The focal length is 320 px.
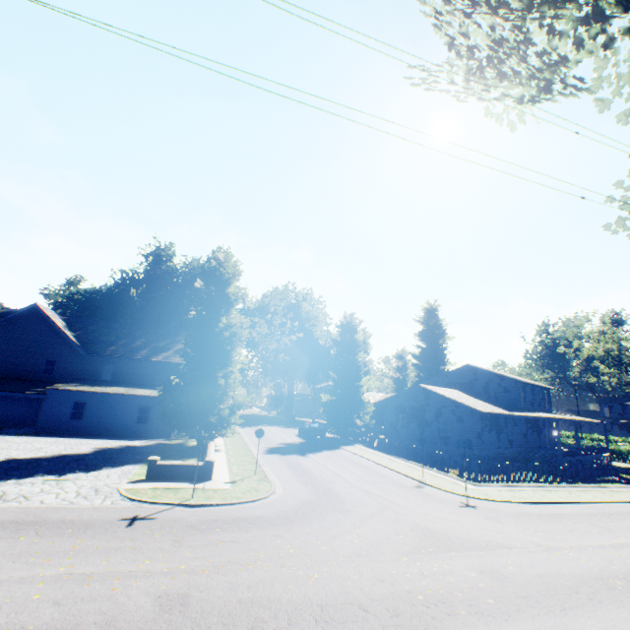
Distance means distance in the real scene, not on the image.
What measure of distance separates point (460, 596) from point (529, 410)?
30599 mm

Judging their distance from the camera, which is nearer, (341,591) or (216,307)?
(341,591)

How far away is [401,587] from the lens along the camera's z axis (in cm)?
739

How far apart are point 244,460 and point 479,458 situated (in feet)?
70.4

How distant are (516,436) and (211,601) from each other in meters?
36.4

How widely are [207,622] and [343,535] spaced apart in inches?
210

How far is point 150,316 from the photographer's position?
41344mm

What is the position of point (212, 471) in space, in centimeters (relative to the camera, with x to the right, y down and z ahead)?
(-489, 741, 1497)

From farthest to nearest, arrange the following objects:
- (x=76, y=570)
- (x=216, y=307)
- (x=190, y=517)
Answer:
(x=216, y=307) → (x=190, y=517) → (x=76, y=570)

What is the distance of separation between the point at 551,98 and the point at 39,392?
3562cm

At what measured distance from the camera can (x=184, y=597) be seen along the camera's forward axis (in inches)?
252

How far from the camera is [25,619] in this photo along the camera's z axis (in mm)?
5465

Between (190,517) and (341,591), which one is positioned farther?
(190,517)

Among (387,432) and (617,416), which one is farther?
(617,416)

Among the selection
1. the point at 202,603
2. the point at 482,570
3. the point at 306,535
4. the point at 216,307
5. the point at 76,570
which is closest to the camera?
the point at 202,603

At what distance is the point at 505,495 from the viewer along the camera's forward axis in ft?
53.9

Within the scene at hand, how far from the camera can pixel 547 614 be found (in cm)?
681

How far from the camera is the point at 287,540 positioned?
30.5 feet

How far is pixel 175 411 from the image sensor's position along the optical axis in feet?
75.8

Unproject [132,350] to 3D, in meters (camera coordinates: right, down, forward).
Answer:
(-19.51, 3.84, 33.66)

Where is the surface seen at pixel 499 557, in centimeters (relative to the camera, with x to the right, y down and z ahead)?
(548, 721, 936)

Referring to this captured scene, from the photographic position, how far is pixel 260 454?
23359 millimetres

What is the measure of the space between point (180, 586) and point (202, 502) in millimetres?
5274
